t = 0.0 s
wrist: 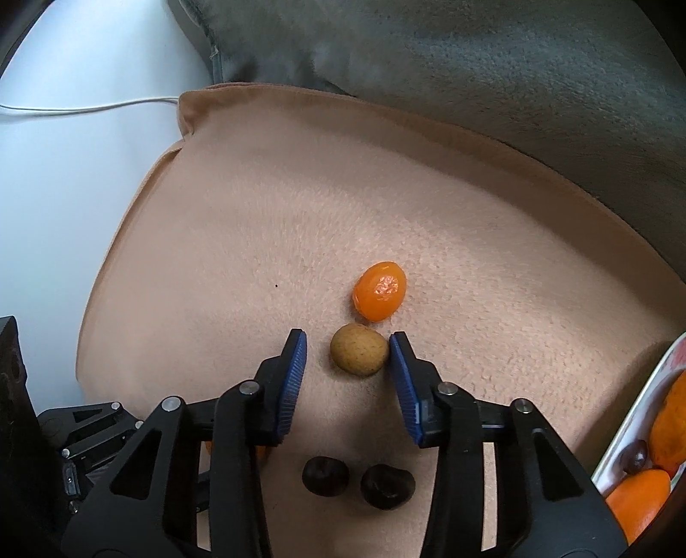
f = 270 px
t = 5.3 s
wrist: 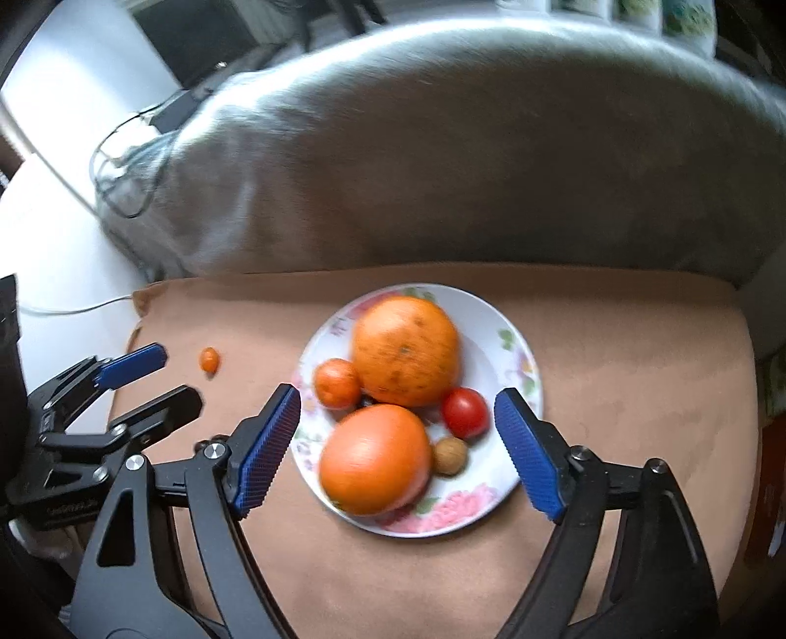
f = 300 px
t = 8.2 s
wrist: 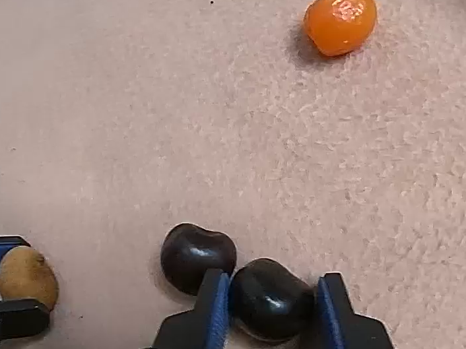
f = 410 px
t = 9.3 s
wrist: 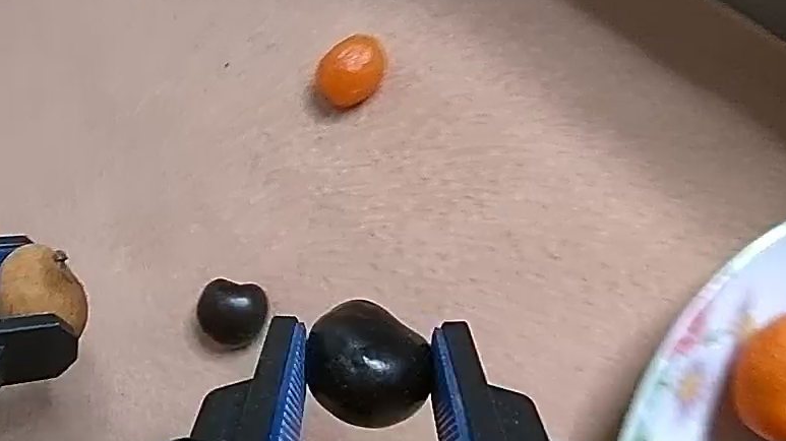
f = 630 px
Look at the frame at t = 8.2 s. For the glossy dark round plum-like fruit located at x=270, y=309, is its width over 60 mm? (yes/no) No
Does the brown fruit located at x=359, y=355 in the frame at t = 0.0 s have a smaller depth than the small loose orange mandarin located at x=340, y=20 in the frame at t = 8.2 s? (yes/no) Yes
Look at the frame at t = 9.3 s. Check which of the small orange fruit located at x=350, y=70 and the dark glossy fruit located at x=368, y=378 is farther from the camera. The small orange fruit
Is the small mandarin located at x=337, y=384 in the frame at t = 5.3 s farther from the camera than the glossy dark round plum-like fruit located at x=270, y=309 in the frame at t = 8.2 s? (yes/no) Yes
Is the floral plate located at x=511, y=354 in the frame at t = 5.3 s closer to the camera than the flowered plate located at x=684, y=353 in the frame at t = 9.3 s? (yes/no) No
